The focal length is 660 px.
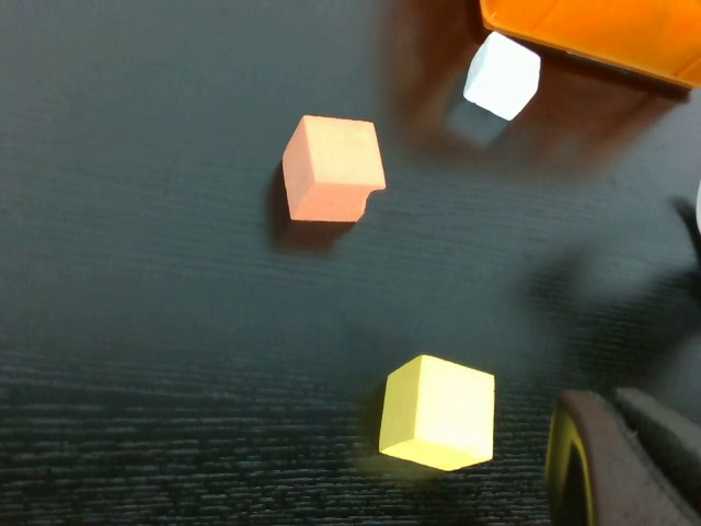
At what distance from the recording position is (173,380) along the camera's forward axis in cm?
27.2

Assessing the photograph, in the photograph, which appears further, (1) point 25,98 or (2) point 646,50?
(2) point 646,50

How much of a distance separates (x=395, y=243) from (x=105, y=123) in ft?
0.500

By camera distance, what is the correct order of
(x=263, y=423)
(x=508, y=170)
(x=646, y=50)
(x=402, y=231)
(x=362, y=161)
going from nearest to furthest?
(x=263, y=423)
(x=362, y=161)
(x=402, y=231)
(x=508, y=170)
(x=646, y=50)

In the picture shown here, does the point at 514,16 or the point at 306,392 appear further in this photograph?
the point at 514,16

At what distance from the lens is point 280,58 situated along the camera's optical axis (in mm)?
369

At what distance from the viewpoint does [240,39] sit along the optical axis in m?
0.363

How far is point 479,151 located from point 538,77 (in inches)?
2.35

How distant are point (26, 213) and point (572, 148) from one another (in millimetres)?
323

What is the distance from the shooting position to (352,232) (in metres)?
0.337

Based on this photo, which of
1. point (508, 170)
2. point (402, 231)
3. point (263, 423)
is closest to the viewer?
point (263, 423)

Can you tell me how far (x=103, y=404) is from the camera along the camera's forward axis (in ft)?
0.848

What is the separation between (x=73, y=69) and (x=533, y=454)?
11.30 inches

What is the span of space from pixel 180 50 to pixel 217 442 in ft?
0.661

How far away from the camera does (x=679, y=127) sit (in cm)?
48.6

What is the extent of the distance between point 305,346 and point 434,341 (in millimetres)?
68

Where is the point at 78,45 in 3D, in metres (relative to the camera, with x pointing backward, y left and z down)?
(-0.323, 0.130, -0.110)

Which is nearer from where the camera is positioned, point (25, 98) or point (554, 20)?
point (25, 98)

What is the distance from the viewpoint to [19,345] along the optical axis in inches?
10.09

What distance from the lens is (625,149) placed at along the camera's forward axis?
0.452 meters

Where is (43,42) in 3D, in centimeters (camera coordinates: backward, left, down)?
(-31.7, 14.4, -10.9)

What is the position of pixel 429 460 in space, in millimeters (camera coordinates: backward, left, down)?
(-289, -36, 82)

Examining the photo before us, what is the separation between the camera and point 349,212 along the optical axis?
1.078 ft
